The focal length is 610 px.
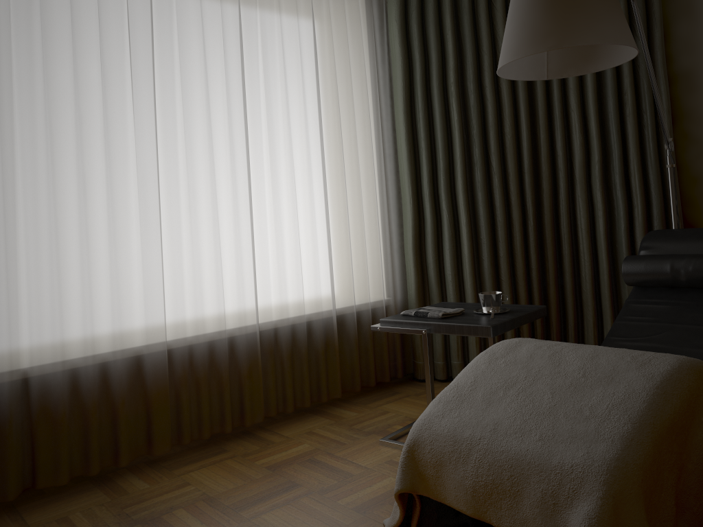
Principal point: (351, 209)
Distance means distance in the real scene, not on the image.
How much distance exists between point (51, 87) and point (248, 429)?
1.71m

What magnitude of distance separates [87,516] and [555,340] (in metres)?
2.48

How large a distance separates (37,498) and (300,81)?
2.12 meters

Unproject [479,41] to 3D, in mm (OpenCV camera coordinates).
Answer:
(725, -949, 3433)

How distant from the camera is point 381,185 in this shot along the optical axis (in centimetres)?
345

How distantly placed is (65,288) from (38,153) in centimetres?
52

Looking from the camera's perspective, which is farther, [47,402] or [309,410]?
[309,410]

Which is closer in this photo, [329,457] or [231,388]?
[329,457]

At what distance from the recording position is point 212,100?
278 centimetres

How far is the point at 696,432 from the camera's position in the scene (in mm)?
1498

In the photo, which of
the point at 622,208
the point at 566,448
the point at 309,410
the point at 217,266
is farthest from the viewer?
the point at 622,208

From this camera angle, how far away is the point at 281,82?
3.03 m

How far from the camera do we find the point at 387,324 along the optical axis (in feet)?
8.23

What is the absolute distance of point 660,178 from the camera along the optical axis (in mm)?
3323

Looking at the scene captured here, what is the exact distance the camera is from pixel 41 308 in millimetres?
2246

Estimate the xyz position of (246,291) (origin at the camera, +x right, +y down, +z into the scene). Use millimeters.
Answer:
(-484, 381, 2806)

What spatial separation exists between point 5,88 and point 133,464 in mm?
1564

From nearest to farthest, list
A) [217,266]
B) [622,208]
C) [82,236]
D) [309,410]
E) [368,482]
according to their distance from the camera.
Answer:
[368,482] < [82,236] < [217,266] < [309,410] < [622,208]

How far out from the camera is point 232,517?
1971 mm

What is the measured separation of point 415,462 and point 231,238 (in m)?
1.47

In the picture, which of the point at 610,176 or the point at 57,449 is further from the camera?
the point at 610,176

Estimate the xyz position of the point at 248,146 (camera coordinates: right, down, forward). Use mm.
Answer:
(-488, -295, 2864)

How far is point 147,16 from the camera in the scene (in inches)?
101
